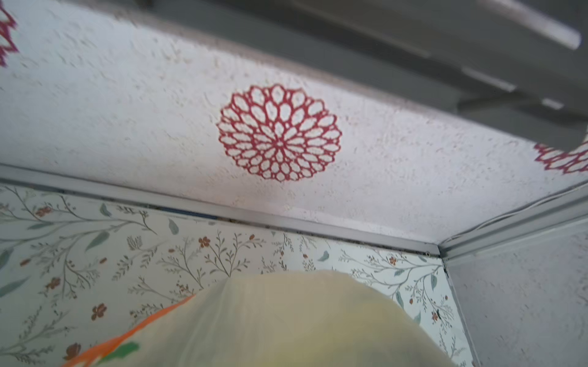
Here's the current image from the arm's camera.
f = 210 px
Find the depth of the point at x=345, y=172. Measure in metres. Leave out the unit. 0.334
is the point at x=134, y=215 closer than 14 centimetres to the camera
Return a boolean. False
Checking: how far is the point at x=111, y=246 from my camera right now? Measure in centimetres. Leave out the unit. 31.5
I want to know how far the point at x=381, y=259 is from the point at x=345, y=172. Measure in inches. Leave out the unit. 8.4
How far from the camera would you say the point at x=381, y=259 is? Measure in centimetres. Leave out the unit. 42.6
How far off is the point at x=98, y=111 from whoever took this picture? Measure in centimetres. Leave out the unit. 26.3
